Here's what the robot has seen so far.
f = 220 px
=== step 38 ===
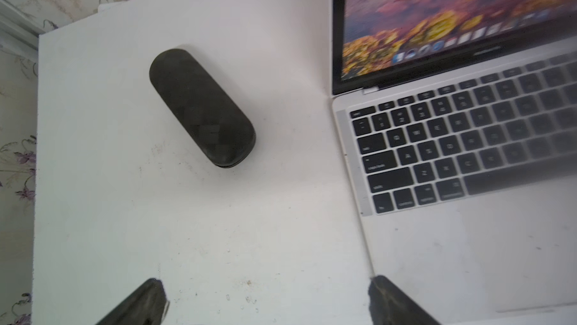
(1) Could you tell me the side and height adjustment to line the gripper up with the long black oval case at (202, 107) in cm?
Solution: 7.0 cm left, 3.6 cm up
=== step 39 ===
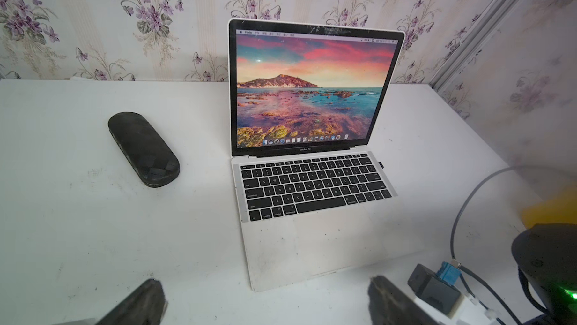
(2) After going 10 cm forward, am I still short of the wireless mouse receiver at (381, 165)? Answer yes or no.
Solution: yes
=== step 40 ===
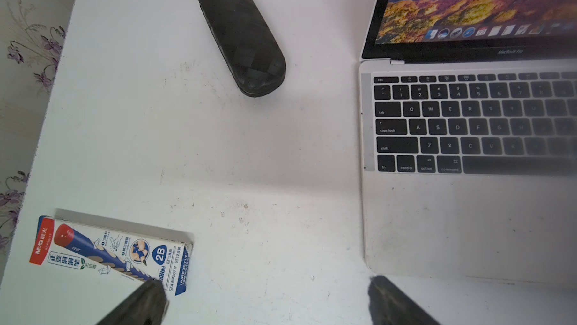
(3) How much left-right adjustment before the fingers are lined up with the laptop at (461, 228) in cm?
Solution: 18.6 cm right
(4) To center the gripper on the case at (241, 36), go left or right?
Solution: left
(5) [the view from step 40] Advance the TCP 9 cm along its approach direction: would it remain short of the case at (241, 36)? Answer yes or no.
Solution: yes
